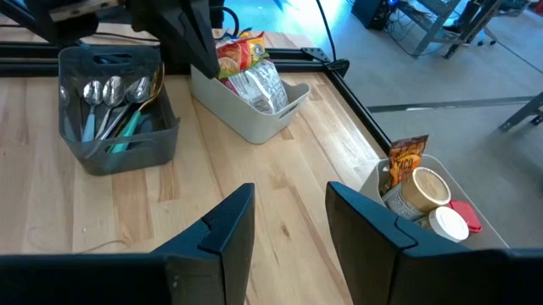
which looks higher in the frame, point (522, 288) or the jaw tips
the jaw tips
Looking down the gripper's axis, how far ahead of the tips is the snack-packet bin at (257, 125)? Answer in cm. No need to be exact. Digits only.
34
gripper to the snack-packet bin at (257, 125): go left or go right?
left
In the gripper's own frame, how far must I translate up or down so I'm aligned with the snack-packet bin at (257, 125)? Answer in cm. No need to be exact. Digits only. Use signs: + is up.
-6
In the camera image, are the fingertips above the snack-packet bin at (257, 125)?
no
